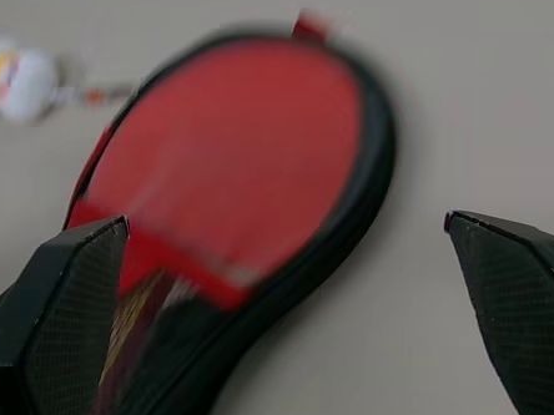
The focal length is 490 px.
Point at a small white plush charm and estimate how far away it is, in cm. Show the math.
Pixel: (16, 86)
Edges: (35, 120), (56, 60)
Size in the image = sqrt((56 - 35)^2 + (120 - 60)^2) = 64 px
Physical size: about 4.9 cm
Depth = focal length * physical size / size in the image = 490 * 4.9 / 64 = 37.5 cm
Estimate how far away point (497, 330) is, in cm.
8.6
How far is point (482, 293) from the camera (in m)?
0.092
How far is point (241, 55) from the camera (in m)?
0.314
